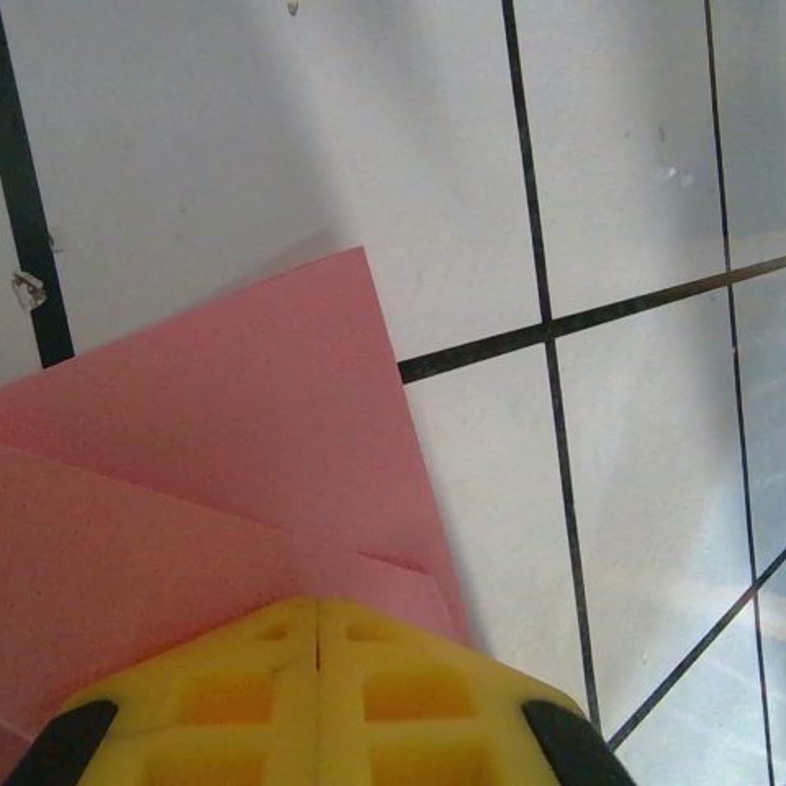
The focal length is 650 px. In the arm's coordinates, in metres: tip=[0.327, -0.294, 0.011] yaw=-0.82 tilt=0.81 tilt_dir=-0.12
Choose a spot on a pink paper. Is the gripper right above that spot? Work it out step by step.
Pink paper: pixel (257, 408)
Spot straight below the gripper: (299, 628)
Gap right in the picture ≈ -0.008 m
Gap up in the picture ≈ 0.033 m
Picture right, in the arm's axes = (cos(yaw), sin(yaw)) = (cos(-0.82), sin(-0.82)) = (0.682, -0.731)
Picture up, in the arm's axes = (-sin(yaw), cos(yaw)) = (0.731, 0.682)
Move = gap right × picture right + gap up × picture up = -0.008 × (0.682, -0.731) + 0.033 × (0.731, 0.682) = (0.019, 0.028) m
Target = tip + move = (0.327, -0.294) + (0.019, 0.028) = (0.346, -0.266) m
Length of the move = √(0.019² + 0.028²) = 0.034 m
Lined up (within 0.02 m)? 0.034 ≥ 0.02, so no
